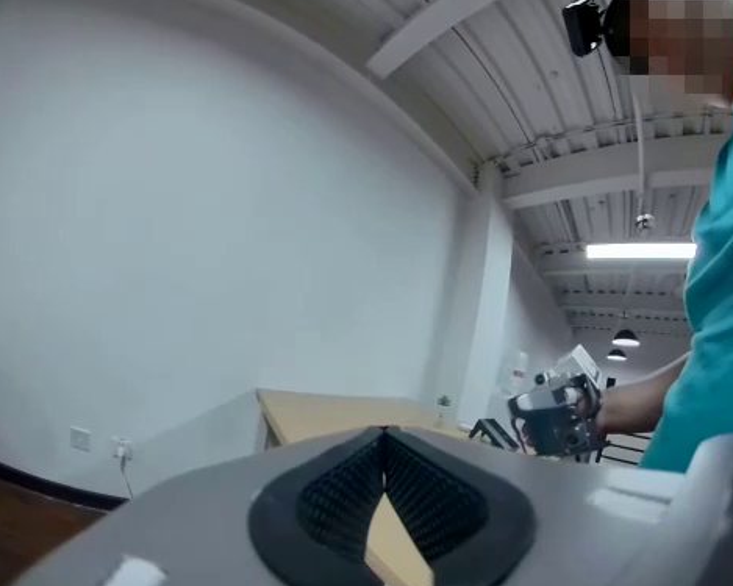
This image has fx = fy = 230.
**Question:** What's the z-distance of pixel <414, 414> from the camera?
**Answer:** 103.0 cm

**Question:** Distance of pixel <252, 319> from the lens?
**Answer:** 90.4 cm

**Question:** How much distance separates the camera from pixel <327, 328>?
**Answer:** 110.0 cm

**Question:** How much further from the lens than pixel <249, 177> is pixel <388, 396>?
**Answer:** 42.3 cm

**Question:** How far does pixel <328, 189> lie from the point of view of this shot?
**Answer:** 111.5 cm

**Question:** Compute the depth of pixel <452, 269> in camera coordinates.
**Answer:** 169.1 cm

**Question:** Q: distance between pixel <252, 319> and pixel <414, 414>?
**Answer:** 85.7 cm

